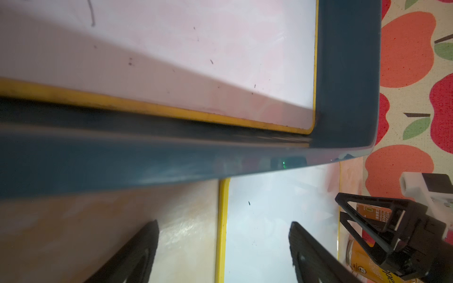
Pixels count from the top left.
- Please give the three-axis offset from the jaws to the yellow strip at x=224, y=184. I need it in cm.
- 0.0 centimetres to the left, 0.1 centimetres up, 3.5 centimetres forward.
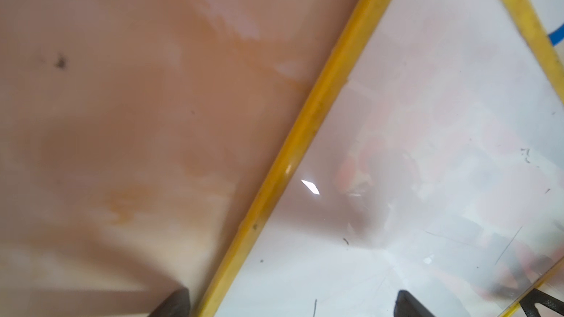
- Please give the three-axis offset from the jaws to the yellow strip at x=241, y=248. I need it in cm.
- 1.9 centimetres to the left, 2.2 centimetres up, 0.4 centimetres forward.
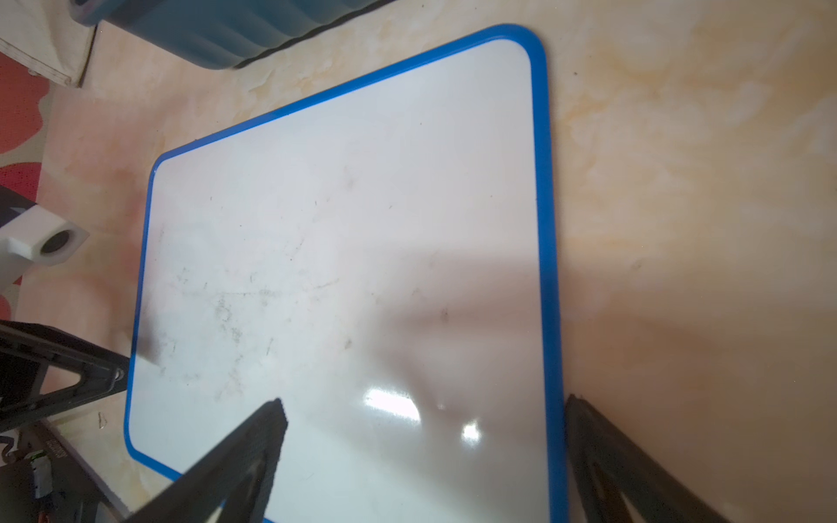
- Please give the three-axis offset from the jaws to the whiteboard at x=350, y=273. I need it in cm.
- 3.5 centimetres to the left, 1.5 centimetres up, 6.6 centimetres forward.
